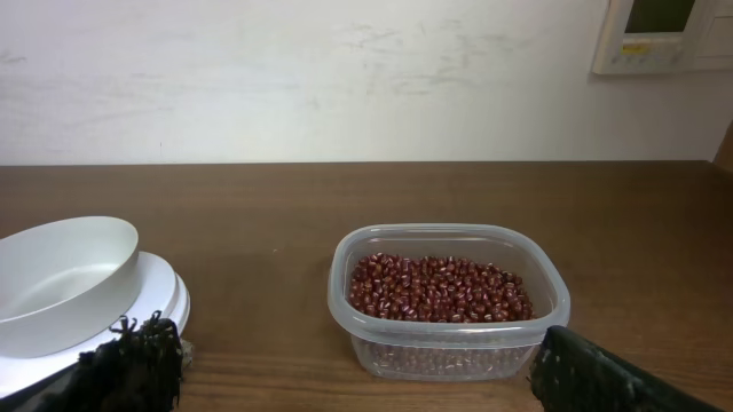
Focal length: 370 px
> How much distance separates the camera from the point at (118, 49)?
Somewhere near 21.6 in.
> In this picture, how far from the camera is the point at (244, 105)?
Estimated at 23.1 in.
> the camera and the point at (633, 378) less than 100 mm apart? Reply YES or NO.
YES
